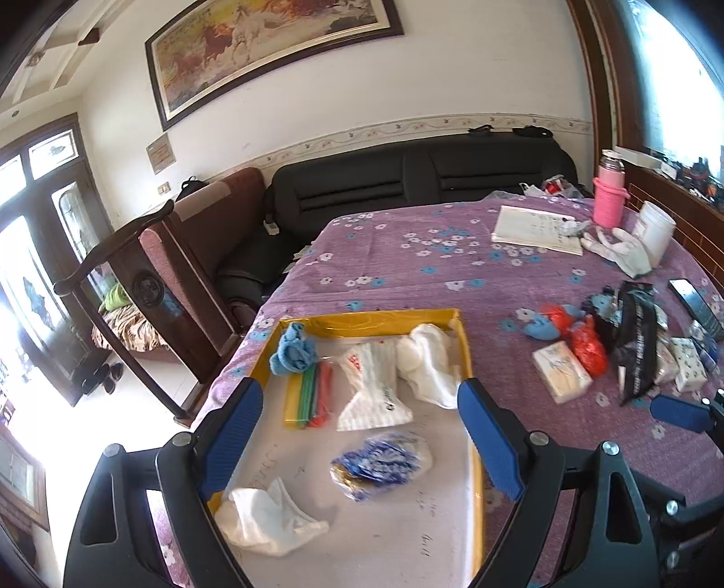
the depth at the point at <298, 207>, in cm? 155.0 cm
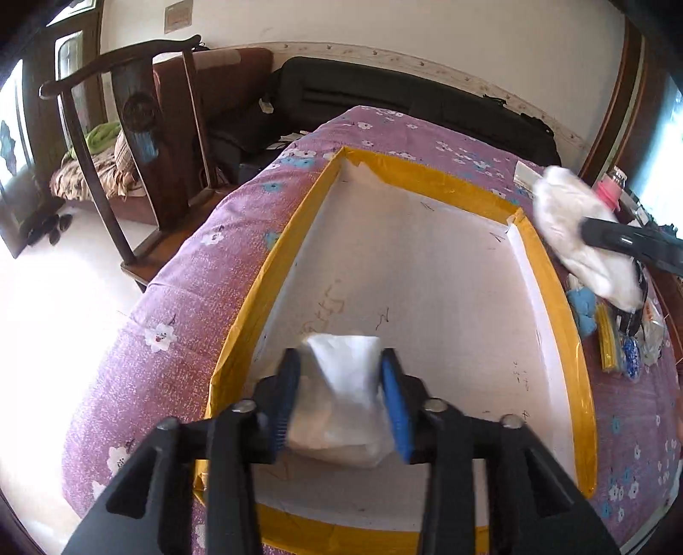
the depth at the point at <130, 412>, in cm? 9.8 cm
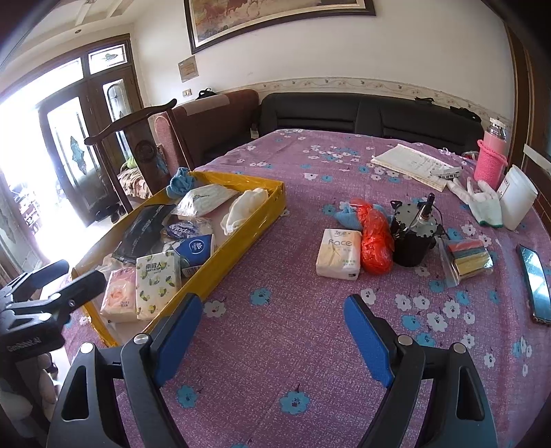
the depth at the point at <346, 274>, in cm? 21.1 cm
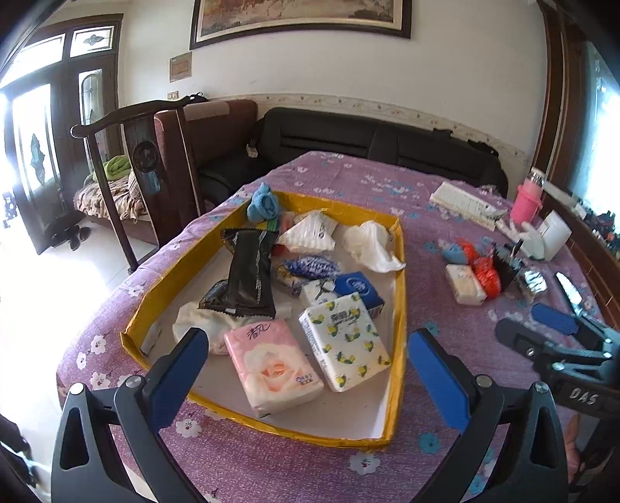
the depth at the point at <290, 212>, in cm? 36.8 cm
